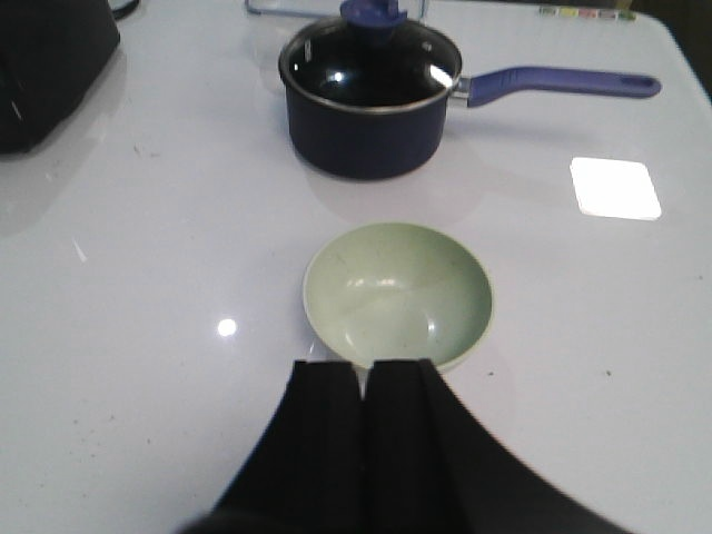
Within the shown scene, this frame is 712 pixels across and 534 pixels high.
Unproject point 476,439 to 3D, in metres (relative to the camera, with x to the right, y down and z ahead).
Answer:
(0.018, 0.029, 0.085)

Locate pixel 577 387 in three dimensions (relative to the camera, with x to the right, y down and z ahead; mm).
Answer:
(155, 94, 391)

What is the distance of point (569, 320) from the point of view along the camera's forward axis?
16.89 inches

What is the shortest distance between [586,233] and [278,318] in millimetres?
284

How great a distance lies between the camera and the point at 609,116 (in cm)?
60.7

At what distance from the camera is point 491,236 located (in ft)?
1.605

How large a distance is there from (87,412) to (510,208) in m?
0.387

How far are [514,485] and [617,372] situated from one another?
370mm

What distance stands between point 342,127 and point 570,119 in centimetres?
28.0

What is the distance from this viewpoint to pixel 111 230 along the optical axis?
0.496 m

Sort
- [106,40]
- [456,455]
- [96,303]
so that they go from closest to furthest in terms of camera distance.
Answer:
[456,455] < [96,303] < [106,40]

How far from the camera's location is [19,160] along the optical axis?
1.841ft

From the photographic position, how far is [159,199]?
522mm

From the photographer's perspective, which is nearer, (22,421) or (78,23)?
(22,421)

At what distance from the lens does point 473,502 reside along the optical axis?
70 millimetres

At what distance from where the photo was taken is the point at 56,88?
0.556m

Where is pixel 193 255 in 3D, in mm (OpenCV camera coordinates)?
(-146, 0, 475)

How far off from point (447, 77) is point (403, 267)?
18.5cm

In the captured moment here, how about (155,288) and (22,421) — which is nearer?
(22,421)

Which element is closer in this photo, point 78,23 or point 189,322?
point 189,322

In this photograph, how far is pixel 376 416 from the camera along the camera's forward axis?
0.312 ft

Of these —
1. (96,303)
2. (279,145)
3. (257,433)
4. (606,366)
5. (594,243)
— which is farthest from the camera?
(279,145)

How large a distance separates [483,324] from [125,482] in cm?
25.5
